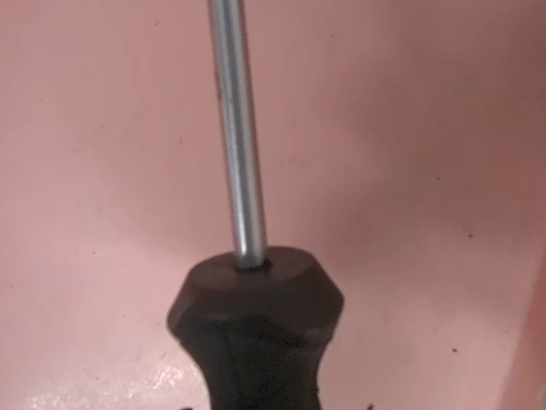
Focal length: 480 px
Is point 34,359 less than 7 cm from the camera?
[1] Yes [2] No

2

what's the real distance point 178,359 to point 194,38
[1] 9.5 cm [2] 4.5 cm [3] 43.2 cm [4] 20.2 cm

1

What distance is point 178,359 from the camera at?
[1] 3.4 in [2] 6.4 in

2

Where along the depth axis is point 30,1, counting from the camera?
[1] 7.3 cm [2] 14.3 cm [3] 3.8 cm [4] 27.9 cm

2

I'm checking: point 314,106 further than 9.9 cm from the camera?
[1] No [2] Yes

2

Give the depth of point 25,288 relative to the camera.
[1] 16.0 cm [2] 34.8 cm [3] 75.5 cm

1

